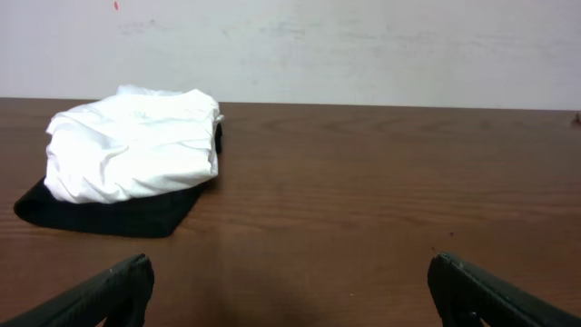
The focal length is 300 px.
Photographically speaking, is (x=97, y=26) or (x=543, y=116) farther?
(x=543, y=116)

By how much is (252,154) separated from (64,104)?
37.9 cm

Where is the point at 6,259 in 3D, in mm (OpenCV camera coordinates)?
(-262, 87, 268)

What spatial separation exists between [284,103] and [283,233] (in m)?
0.35

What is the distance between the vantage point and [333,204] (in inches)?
14.41

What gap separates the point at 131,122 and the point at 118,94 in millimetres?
84

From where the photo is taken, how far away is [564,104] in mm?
688

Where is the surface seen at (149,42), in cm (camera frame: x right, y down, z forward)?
(-25.5, -21.7, 52.0)

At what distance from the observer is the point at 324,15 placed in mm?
530

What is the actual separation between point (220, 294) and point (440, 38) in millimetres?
597

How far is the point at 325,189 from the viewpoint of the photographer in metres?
0.39

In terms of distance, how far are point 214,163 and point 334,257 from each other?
0.16m

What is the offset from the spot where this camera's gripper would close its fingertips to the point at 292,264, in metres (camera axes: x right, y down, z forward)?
(0.001, 0.065, 0.193)

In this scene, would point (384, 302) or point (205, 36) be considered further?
point (205, 36)

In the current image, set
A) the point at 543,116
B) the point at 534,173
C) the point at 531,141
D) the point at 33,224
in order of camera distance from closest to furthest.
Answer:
1. the point at 33,224
2. the point at 534,173
3. the point at 531,141
4. the point at 543,116

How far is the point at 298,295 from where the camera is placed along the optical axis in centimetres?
26.2

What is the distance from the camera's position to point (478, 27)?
57.1cm

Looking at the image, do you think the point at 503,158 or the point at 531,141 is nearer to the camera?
the point at 503,158

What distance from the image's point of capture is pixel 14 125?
18.12 inches

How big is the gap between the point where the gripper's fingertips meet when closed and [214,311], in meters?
0.18

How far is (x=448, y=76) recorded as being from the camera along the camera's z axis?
620 mm

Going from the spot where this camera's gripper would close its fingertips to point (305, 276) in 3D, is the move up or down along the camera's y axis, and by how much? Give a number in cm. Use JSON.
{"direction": "down", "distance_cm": 7.3}

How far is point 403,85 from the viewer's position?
2.031ft

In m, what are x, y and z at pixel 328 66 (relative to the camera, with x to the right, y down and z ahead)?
(0.070, -0.192, 0.580)

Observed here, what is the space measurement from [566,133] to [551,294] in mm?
491

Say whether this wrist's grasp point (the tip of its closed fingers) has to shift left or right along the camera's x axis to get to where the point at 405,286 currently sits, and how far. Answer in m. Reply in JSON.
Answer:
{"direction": "right", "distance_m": 0.108}

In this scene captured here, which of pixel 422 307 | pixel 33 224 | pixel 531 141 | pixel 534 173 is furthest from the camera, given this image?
pixel 531 141
